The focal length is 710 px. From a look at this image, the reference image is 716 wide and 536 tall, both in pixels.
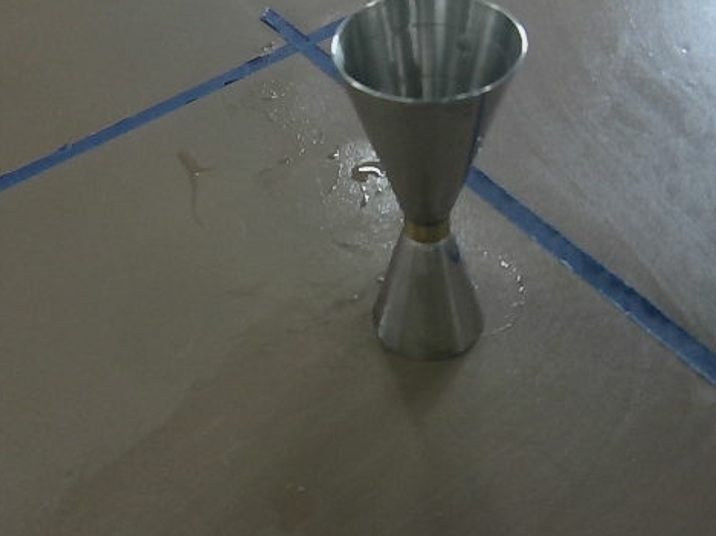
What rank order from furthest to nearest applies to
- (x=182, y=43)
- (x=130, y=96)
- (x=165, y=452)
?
(x=182, y=43) > (x=130, y=96) > (x=165, y=452)

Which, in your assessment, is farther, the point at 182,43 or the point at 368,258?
the point at 182,43

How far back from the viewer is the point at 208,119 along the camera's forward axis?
0.351 metres

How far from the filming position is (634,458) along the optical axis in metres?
0.224

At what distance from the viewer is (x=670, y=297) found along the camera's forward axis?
262 mm

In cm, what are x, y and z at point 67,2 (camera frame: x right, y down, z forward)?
(-17.6, -16.2, 43.4)

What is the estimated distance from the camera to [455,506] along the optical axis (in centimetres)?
21.9

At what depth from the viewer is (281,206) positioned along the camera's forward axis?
0.308 metres

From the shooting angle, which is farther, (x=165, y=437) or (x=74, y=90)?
(x=74, y=90)

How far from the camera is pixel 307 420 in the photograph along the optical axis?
0.242 meters

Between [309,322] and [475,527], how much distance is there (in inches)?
3.78

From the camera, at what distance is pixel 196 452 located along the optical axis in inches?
9.39

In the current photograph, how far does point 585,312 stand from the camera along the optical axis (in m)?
0.261

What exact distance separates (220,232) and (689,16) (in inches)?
10.57

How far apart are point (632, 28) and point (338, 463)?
277 mm

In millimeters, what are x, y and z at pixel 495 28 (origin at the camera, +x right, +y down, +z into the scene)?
(38, -66, 196)

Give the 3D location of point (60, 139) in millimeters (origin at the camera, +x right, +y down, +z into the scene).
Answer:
(-147, -63, 351)

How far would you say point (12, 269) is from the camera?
0.981 feet

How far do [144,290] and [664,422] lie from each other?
19.8 centimetres

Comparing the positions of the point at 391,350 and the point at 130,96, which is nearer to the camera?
the point at 391,350

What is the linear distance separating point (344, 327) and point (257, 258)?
5.1 centimetres

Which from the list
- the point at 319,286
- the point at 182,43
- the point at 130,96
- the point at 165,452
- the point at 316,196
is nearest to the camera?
the point at 165,452

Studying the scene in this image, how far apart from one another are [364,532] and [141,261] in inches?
5.79
